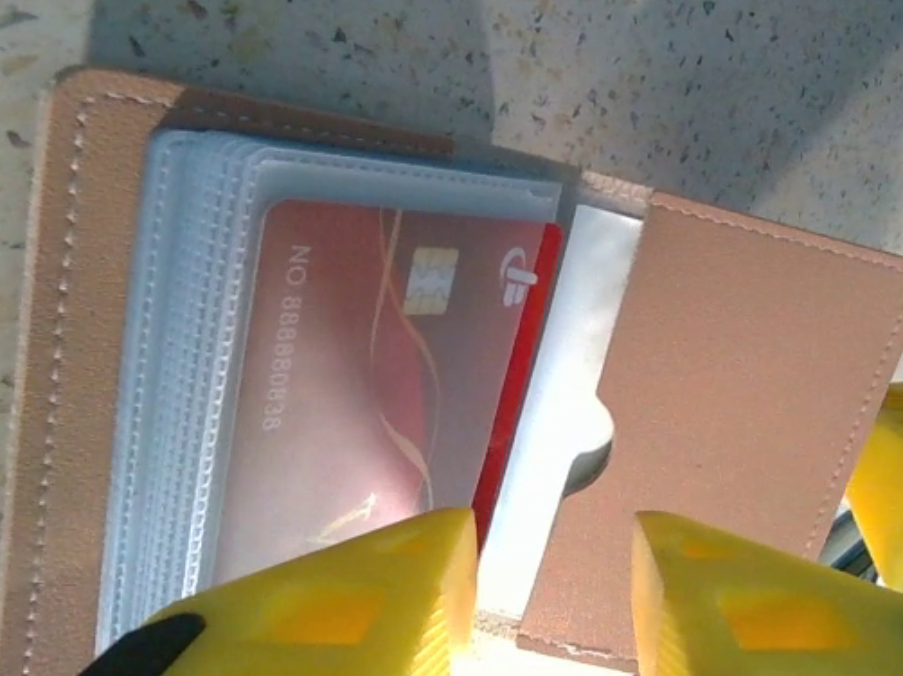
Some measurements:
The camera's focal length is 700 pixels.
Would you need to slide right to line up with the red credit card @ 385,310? nope
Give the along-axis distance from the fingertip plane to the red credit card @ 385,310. 20 millimetres more.
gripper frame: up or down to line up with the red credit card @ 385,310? Go up.
